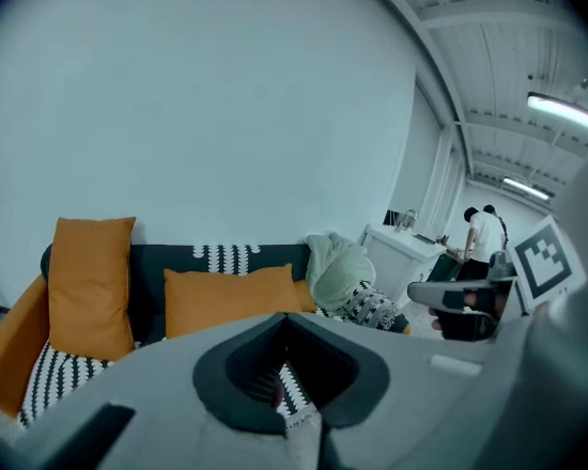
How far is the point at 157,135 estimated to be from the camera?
0.416 m

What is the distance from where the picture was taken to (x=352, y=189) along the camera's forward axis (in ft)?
3.337

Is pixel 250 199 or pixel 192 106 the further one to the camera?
pixel 250 199

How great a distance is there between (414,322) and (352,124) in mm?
1899

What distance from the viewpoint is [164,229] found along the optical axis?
554mm

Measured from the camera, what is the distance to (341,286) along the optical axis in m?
0.836

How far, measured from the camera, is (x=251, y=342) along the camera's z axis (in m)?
0.066

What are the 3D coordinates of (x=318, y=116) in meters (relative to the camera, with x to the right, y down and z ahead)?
(0.126, -0.598, 0.709)

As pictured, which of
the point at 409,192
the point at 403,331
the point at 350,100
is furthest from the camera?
the point at 409,192

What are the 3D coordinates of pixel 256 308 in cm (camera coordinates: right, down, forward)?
(-13.3, 26.0, 53.2)

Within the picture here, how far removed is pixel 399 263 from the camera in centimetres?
105.0

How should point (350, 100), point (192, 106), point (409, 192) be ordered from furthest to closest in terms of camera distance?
point (409, 192)
point (350, 100)
point (192, 106)

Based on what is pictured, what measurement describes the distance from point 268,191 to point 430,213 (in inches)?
109.67

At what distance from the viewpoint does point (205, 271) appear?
2.092 feet

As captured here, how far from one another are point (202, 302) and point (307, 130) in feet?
2.831

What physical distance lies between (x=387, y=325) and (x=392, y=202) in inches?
56.24

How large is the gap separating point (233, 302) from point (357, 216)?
1.002 meters

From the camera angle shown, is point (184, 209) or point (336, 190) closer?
point (184, 209)

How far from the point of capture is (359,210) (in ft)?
3.744

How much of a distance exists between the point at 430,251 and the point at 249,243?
1.362 m

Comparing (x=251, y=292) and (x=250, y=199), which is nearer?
(x=251, y=292)

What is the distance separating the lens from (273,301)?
573 millimetres

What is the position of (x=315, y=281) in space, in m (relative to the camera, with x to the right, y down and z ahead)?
(0.126, 0.266, 0.898)
